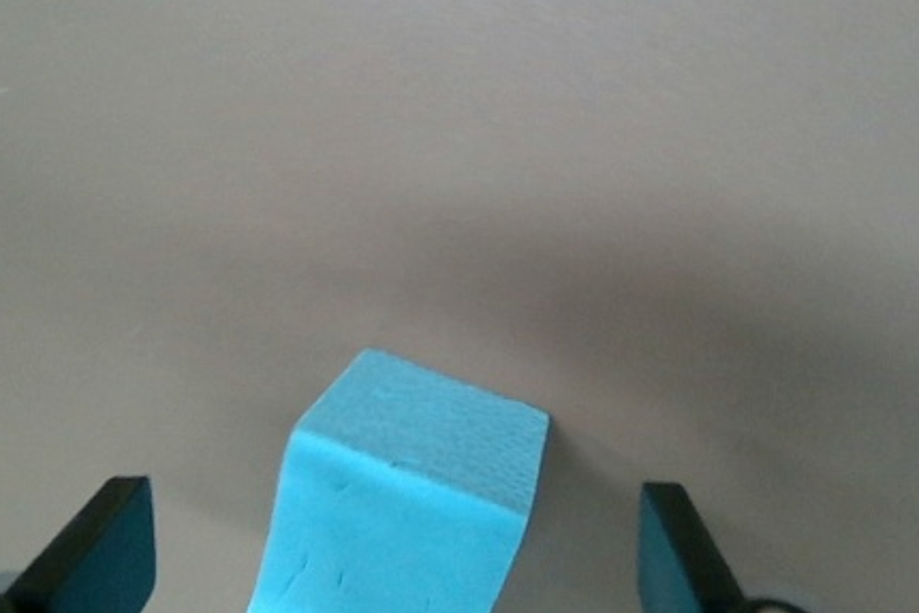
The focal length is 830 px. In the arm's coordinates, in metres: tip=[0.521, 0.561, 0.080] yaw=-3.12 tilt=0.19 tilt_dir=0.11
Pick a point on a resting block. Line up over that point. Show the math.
Resting block: at (407, 483)
Going straight down, the gripper lands at: (477, 355)
Gap right in the image ~ -0.007 m
Gap up in the image ~ -0.013 m
Image right, in the arm's axes = (cos(yaw), sin(yaw)) = (cos(-3.12), sin(-3.12)) = (-1.000, -0.022)
Image up, in the arm's axes = (-sin(yaw), cos(yaw)) = (0.022, -1.000)
Move = gap right * image right + gap up * image up = -0.007 * (-1.000, -0.022) + (-0.013) * (0.022, -1.000) = (0.007, 0.013) m
Target = tip + move = (0.521, 0.561) + (0.007, 0.013) = (0.528, 0.574) m
Length of the move = sqrt(0.007**2 + 0.013**2) = 0.015 m
Already lined up (within 0.02 m)? 0.015 < 0.02, so yes
